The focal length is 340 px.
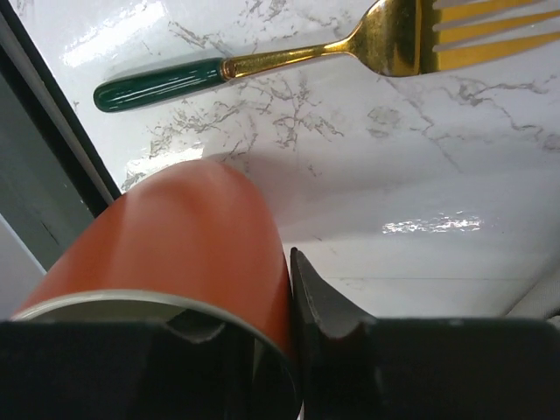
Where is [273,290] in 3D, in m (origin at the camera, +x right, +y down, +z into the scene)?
(-0.001, 0.023, 0.100)

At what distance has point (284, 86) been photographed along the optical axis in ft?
0.46

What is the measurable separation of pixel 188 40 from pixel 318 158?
0.247 ft

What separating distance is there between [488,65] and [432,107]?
0.067 feet

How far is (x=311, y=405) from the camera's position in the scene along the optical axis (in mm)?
70

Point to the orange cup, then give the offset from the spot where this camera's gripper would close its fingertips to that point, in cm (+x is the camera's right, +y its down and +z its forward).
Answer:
(176, 236), offset (-2.5, -1.4, -5.8)

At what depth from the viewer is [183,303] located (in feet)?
0.25

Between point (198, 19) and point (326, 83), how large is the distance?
5.9cm

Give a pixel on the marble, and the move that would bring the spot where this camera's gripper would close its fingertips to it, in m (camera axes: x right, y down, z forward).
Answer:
[394,176], offset (0.050, -0.035, -0.008)

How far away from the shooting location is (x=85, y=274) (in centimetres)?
7.9

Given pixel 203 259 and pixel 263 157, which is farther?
pixel 263 157

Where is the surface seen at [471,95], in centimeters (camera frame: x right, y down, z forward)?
(6.5, -3.9, 11.5)

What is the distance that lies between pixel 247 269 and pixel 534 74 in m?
0.11

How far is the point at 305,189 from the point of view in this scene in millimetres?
162

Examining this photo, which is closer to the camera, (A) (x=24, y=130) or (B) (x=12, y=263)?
(A) (x=24, y=130)

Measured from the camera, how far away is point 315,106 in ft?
0.45

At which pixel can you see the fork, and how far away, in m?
(289, 58), 0.121 m

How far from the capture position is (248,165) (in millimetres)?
167

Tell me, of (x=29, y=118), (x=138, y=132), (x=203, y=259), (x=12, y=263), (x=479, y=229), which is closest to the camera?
(x=203, y=259)

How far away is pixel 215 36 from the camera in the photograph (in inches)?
5.48
